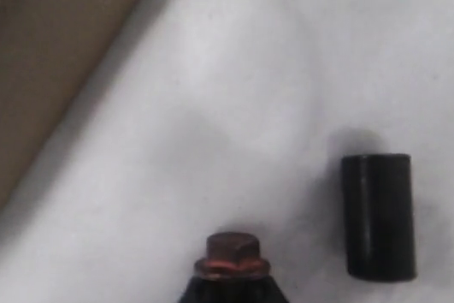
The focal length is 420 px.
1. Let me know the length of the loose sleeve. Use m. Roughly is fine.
0.04 m
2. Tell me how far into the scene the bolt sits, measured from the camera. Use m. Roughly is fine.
0.11 m
